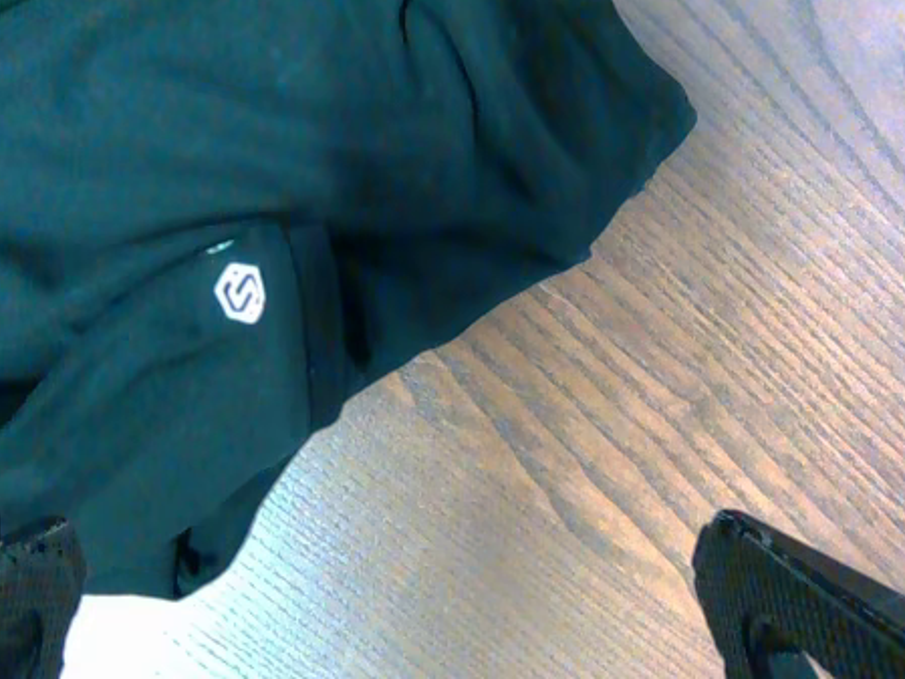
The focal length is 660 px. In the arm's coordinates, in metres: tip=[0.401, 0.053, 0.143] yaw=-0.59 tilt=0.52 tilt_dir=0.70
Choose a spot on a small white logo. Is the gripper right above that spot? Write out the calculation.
Small white logo: pixel (240, 289)
Spot straight below the gripper: (329, 430)
Gap right in the image ~ -0.029 m
Gap up in the image ~ 0.048 m
Image right, in the arm's axes = (cos(yaw), sin(yaw)) = (cos(-0.59), sin(-0.59)) = (0.831, -0.556)
Image up, in the arm's axes = (-sin(yaw), cos(yaw)) = (0.556, 0.831)
Move = gap right * image right + gap up * image up = -0.029 * (0.831, -0.556) + 0.048 * (0.556, 0.831) = (0.003, 0.056) m
Goal = tip + move = (0.401, 0.053) + (0.003, 0.056) = (0.404, 0.109) m
Distance to move = sqrt(0.003**2 + 0.056**2) = 0.056 m
Lined up (within 0.02 m)? 0.056 >= 0.02, so no
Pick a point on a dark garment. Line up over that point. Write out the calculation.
Dark garment: pixel (79, 142)
Spot straight below the gripper: (329, 430)
Gap right in the image ~ -0.090 m
Gap up in the image ~ 0.101 m
Image right, in the arm's axes = (cos(yaw), sin(yaw)) = (cos(-0.59), sin(-0.59)) = (0.831, -0.556)
Image up, in the arm's axes = (-sin(yaw), cos(yaw)) = (0.556, 0.831)
Move = gap right * image right + gap up * image up = -0.090 * (0.831, -0.556) + 0.101 * (0.556, 0.831) = (-0.019, 0.134) m
Goal = tip + move = (0.401, 0.053) + (-0.019, 0.134) = (0.382, 0.187) m
Distance to move = sqrt((-0.019)**2 + 0.134**2) = 0.135 m
Already lined up (within 0.02 m)? 0.135 >= 0.02, so no
